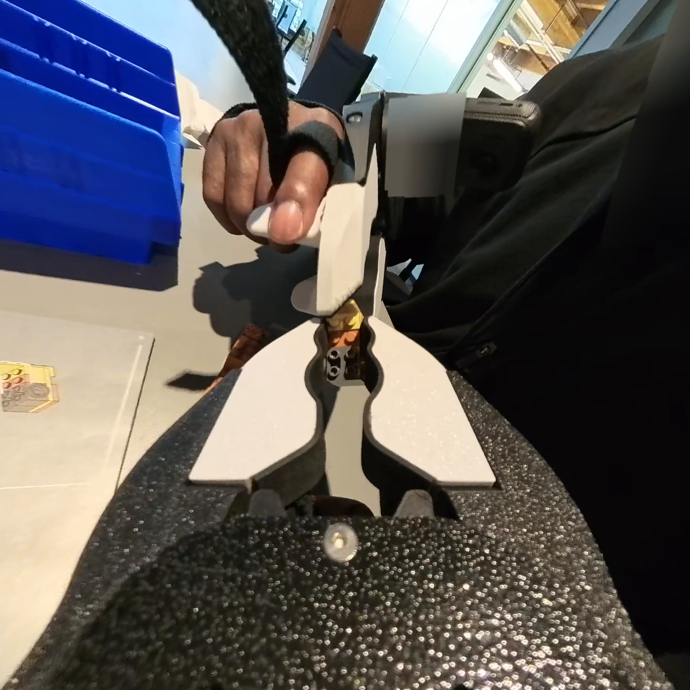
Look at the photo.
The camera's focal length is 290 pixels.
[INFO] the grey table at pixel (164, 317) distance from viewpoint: 21.0cm
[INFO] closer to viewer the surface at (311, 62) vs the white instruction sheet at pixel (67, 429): the white instruction sheet at pixel (67, 429)
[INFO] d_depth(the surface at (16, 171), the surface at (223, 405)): 7.9cm
